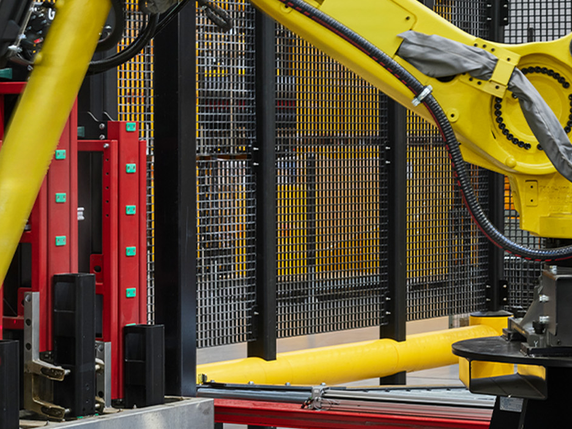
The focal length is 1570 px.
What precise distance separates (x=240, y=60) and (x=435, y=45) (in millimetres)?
3842

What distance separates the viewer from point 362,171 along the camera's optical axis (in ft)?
31.2

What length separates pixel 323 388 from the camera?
7068 millimetres

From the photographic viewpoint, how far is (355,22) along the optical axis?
473cm

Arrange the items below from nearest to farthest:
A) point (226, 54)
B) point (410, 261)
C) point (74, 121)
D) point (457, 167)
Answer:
point (457, 167) < point (74, 121) < point (226, 54) < point (410, 261)

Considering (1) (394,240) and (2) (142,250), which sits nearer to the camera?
(2) (142,250)

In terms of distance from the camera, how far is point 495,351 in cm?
487

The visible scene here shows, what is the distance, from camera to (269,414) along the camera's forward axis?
6943 mm

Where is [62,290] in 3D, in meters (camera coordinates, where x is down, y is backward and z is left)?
(0.30, -6.25, 0.89)

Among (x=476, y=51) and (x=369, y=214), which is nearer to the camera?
(x=476, y=51)

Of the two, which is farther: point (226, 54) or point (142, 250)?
point (226, 54)

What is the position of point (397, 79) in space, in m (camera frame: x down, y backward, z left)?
(-0.41, -4.75, -0.34)

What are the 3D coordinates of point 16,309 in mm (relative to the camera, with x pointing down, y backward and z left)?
(385, -6367, 1091)

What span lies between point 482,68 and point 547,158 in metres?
0.34

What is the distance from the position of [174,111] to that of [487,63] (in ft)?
8.97

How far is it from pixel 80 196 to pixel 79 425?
1.05 m

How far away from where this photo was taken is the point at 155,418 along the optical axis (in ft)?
21.6

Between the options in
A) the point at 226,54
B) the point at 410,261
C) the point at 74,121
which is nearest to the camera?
the point at 74,121

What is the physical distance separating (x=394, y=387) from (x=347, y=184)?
215cm

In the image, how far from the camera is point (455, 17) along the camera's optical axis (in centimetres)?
1016

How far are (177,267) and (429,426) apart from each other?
4.70 feet

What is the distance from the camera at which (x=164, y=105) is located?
286 inches

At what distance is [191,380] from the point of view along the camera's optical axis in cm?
713
